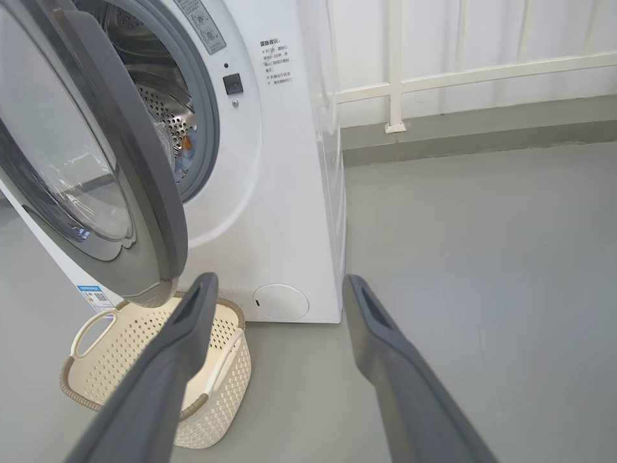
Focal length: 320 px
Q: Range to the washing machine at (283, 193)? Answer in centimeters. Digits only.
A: 43.6
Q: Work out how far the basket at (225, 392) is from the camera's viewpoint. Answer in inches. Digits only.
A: 16.9
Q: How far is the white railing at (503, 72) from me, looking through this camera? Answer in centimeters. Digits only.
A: 106.8
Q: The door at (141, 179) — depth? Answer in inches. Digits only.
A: 8.6
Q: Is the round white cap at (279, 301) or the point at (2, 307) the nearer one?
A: round white cap at (279, 301)
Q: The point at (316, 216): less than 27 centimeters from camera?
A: no
